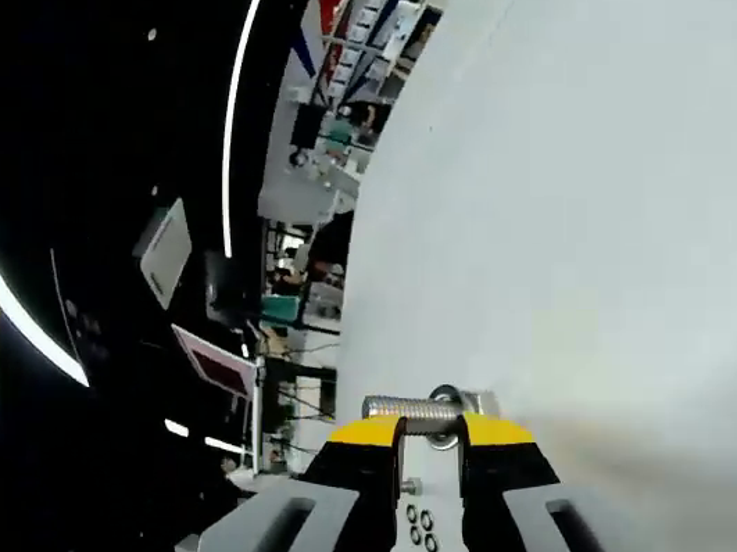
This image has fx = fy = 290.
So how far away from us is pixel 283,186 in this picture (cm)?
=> Maybe 545.3 centimetres.
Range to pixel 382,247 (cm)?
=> Pixel 382,247 sits about 47.4 centimetres away.
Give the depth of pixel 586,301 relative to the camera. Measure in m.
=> 0.096 metres, roughly.
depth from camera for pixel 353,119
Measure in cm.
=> Its depth is about 420.1 centimetres.
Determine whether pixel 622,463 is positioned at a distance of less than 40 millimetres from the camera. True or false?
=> false
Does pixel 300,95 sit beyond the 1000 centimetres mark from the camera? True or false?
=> false
